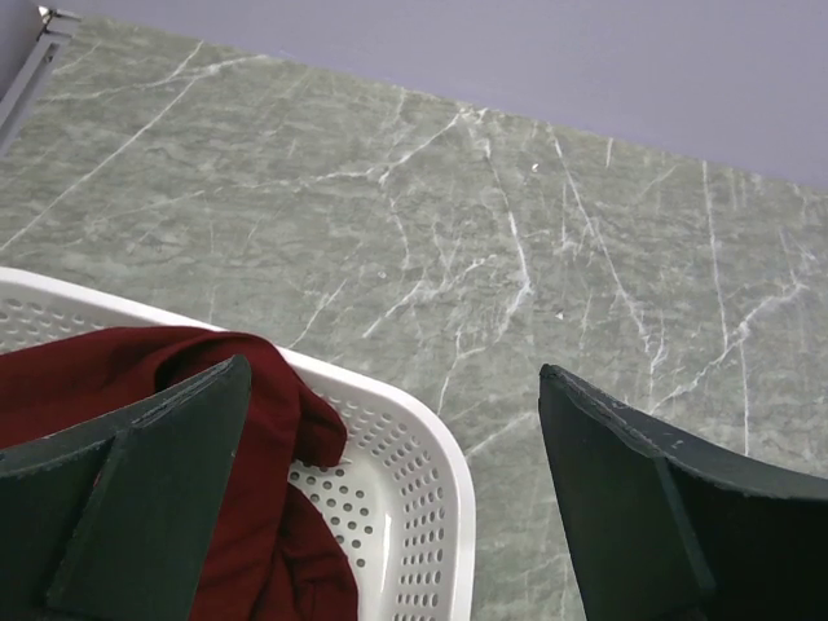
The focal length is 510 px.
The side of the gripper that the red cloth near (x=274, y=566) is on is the left.
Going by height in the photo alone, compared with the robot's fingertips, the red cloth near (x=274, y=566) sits lower.
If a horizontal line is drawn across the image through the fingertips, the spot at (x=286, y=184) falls above it.
